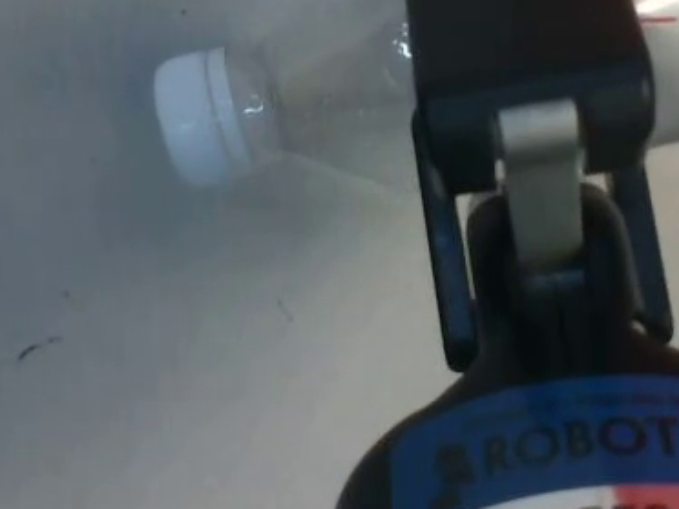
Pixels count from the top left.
| shallower of pixel [221, 502] and pixel [250, 157] | pixel [250, 157] |
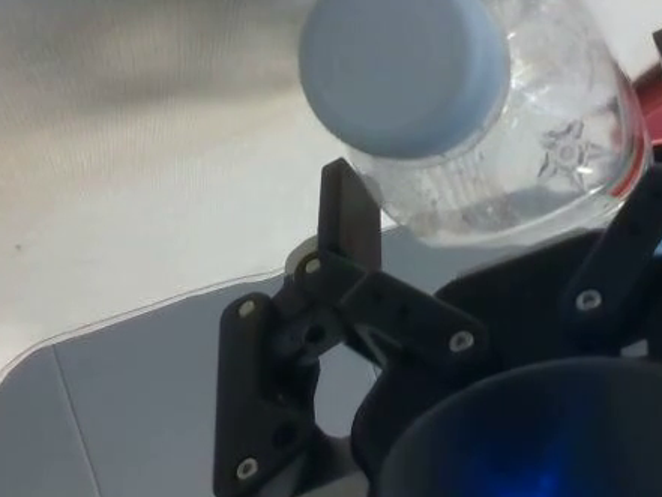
| shallower of pixel [170, 358] and pixel [309, 128] | pixel [309, 128] |
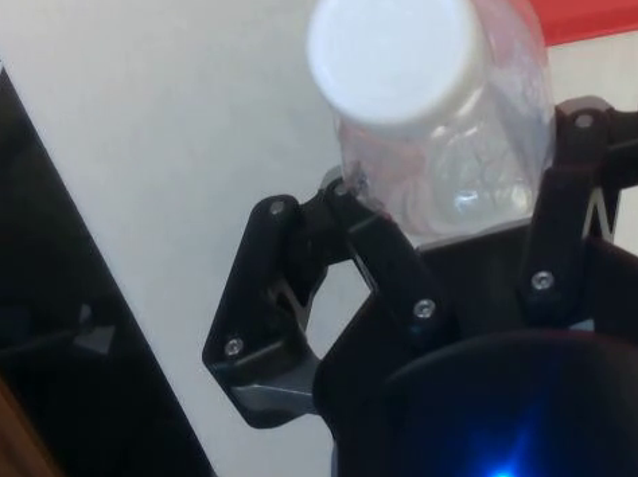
| shallower of pixel [218, 411] and pixel [131, 190] | pixel [131, 190] |
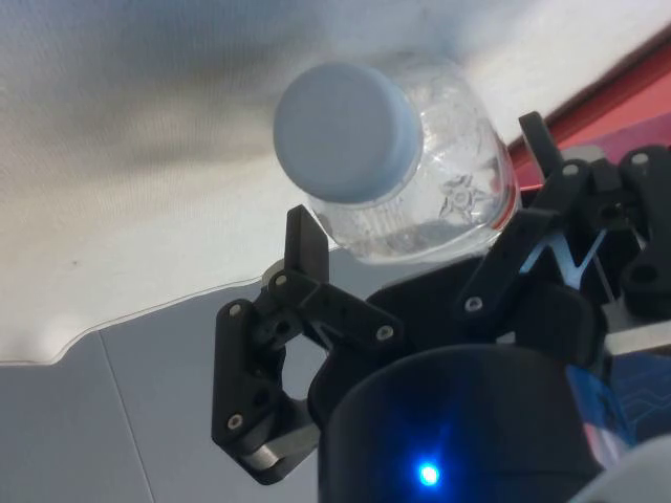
| shallower of pixel [87, 271] and pixel [51, 451] | pixel [87, 271] |
